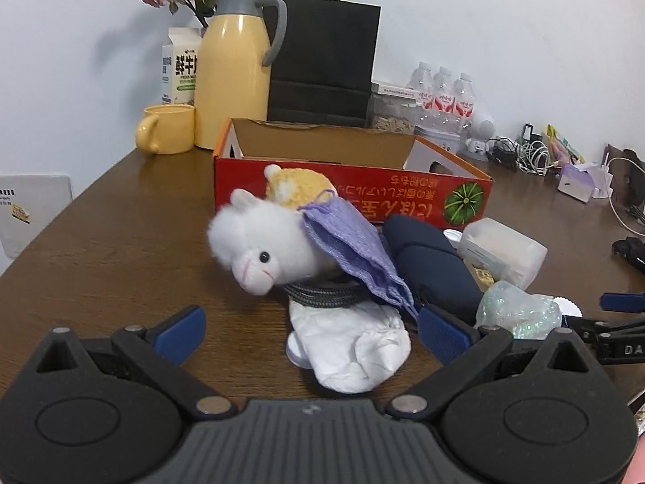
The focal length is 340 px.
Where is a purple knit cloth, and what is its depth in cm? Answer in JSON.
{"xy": [351, 249], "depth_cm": 20.7}
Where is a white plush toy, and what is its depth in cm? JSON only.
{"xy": [266, 249], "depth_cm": 19.8}
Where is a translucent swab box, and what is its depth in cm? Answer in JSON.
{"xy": [502, 249], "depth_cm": 28.5}
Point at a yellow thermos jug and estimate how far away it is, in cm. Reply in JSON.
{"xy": [234, 69], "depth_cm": 51.0}
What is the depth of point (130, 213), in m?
0.337
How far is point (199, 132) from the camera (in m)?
0.565
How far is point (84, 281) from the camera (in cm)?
22.7
